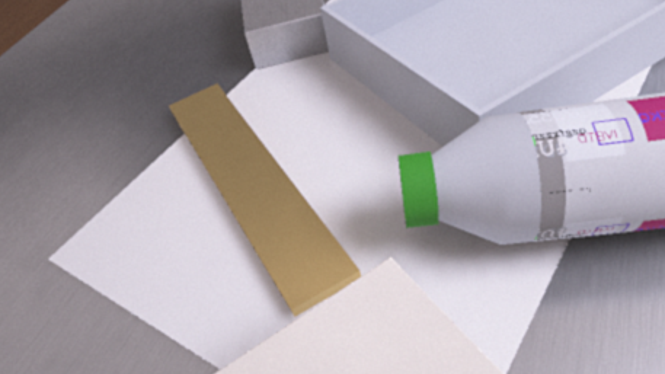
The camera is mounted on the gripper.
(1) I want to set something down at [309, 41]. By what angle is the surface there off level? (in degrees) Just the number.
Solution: 90
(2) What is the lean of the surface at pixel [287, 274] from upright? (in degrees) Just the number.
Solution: 90
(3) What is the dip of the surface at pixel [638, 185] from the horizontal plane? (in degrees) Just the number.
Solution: 60
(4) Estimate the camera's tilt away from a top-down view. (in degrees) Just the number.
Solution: 44
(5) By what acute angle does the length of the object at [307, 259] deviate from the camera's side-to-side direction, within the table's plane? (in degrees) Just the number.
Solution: 61
